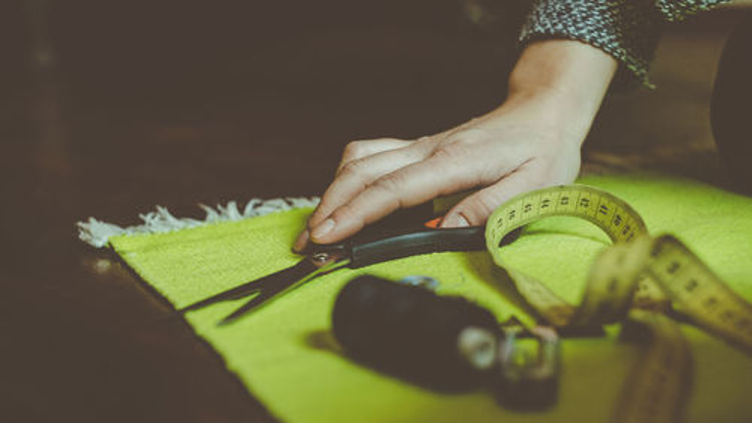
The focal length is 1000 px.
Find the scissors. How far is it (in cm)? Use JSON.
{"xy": [348, 258], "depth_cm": 52.6}
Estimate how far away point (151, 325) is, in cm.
48.5
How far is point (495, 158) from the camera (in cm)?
57.8
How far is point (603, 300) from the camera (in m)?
0.444
